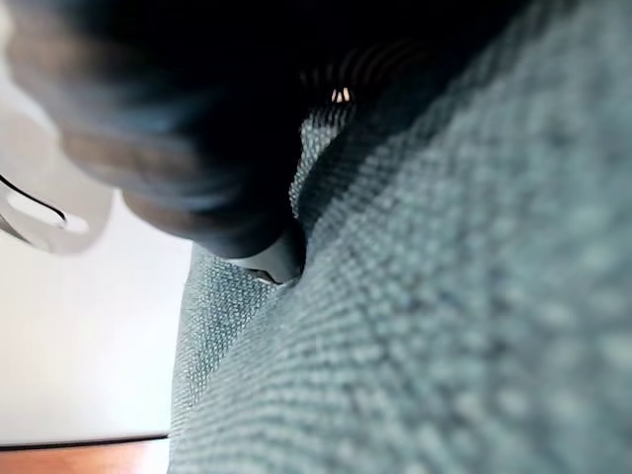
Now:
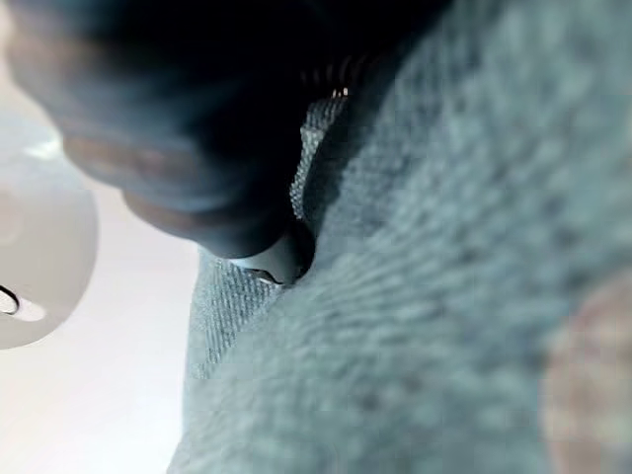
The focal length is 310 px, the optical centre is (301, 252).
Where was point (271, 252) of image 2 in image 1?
on the gripper
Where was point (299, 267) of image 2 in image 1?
on the gripper
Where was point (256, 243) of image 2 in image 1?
on the gripper
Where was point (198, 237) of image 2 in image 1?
on the gripper
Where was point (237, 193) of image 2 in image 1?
on the gripper
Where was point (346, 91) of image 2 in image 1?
on the gripper
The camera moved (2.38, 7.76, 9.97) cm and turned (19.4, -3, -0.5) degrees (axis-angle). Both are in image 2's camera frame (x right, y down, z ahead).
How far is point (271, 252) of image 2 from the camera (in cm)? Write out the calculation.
Same point in image 1: it moves with the camera, so can't triangulate
Estimated depth ≈ 8.4 cm
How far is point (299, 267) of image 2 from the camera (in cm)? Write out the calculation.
Same point in image 1: it moves with the camera, so can't triangulate
Estimated depth ≈ 9.2 cm
